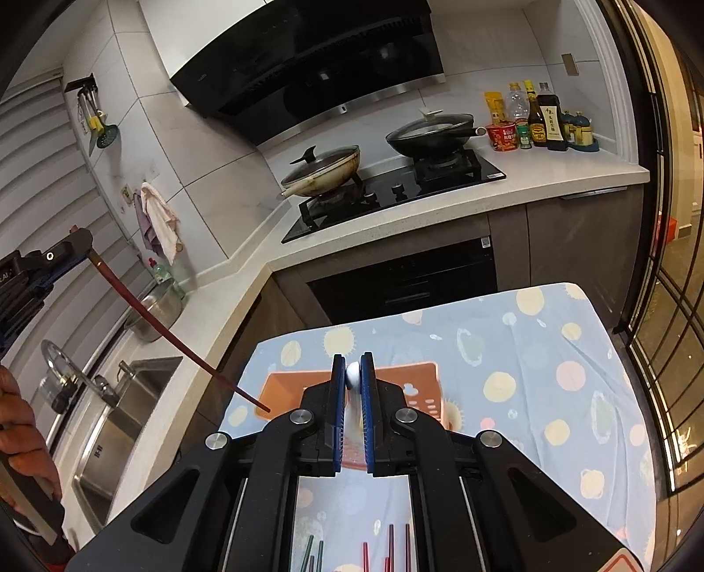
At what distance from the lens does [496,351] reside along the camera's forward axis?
359mm

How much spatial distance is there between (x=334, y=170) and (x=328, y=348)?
0.62 meters

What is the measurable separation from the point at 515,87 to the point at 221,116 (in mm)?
1212

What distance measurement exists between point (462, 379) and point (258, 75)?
3.434ft

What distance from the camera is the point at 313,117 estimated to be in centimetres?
97.7

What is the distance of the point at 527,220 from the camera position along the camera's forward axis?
628mm

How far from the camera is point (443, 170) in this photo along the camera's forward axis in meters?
0.81

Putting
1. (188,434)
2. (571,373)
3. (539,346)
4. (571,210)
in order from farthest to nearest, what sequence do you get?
(571,210) → (188,434) → (539,346) → (571,373)

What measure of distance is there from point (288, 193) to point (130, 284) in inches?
30.67

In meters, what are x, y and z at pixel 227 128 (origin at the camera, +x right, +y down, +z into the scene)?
(-0.550, -0.726, 0.929)

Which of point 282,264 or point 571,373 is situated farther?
point 282,264

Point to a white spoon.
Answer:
(353, 396)

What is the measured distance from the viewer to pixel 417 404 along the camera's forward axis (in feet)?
0.89

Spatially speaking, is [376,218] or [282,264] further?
[282,264]

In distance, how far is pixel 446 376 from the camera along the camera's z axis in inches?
14.44

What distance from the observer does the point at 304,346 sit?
0.52 metres

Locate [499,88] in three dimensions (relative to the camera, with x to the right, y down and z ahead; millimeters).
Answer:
(632, -901, 796)

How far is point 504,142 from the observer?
818 millimetres
